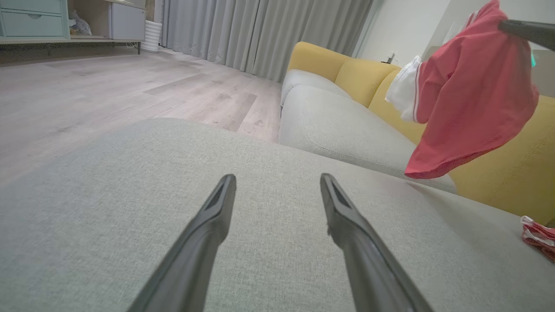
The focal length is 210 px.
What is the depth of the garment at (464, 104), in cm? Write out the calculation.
Real size ≈ 16.9 cm
Opposite edges: (430, 57), (495, 148)
Size in pixels = √((495 − 430)² + (148 − 57)²) = 112 px
Depth = focal length × real size / size in pixels = 210 × 16.9 / 112 = 31.7 cm
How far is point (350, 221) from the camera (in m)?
0.076
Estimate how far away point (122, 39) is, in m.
2.026
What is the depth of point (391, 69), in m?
1.512
